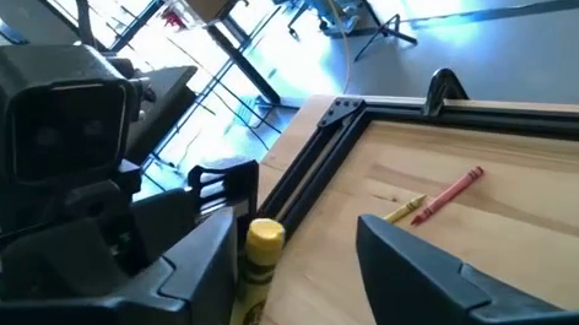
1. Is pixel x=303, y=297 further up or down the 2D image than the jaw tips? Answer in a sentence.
Pixel x=303, y=297 is further down in the 2D image.
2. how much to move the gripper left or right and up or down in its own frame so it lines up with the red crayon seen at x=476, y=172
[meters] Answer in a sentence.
The alignment correction needed for the red crayon seen at x=476, y=172 in the gripper's frame is 0.206 meters to the right and 0.103 meters down.
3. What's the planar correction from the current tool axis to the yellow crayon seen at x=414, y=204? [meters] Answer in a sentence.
To center the yellow crayon seen at x=414, y=204 on the tool axis, the gripper moves 0.149 meters to the right and 0.146 meters down.
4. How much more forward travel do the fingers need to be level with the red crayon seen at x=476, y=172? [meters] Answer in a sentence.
In the gripper's forward direction, the gap from the tips to the red crayon seen at x=476, y=172 measures 0.289 meters.
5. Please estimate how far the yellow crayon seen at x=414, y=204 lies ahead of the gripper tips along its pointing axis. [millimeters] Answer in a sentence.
Measured along the approach axis, the fingertips are short of the yellow crayon seen at x=414, y=204 by 301 millimeters.
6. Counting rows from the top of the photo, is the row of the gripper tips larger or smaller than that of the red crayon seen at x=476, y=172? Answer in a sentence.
The row number is larger for the gripper tips.
